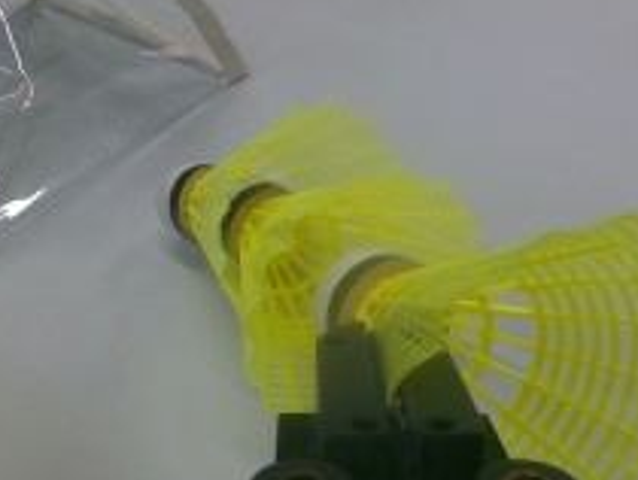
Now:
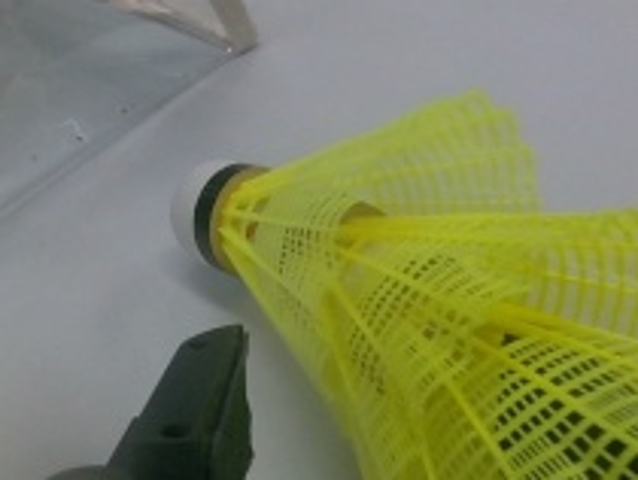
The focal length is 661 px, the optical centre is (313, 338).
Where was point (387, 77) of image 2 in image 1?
[340, 97]
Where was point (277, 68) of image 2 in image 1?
[259, 93]
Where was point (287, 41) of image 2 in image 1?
[270, 71]
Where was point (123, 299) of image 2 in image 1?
[123, 263]
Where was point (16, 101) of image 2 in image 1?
[64, 124]
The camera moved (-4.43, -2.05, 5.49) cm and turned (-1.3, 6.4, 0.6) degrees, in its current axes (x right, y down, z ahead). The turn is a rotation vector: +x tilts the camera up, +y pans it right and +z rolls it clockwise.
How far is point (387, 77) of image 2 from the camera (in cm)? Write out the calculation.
Same point in image 1: (340, 97)
Lens distortion: small
Corrected for the turn = (340, 97) rotated by (1.3, -6.4, -0.6) degrees = (263, 79)
Shift in x = 263 − 387 = -124 px
Pixels from centre = 263 − 313 = -50 px
Depth = (focal length × move right − pixels from centre × move ahead) ÷ shift = (661 × (-4.43) − (-50) × 5.49) ÷ (-124) = (-2928.23 − (-274.5)) ÷ (-124) = -2653.73 ÷ (-124) = 21.4 cm
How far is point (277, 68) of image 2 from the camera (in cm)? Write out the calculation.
Same point in image 1: (259, 93)
Lens distortion: small
Corrected for the turn = (259, 93) rotated by (1.3, -6.4, -0.6) degrees = (180, 73)
Shift in x = 180 − 277 = -97 px
Pixels from centre = 180 − 313 = -133 px
Depth = (focal length × move right − pixels from centre × move ahead) ÷ shift = (661 × (-4.43) − (-133) × 5.49) ÷ (-97) = (-2928.23 − (-730.17)) ÷ (-97) = -2198.06 ÷ (-97) = 22.7 cm
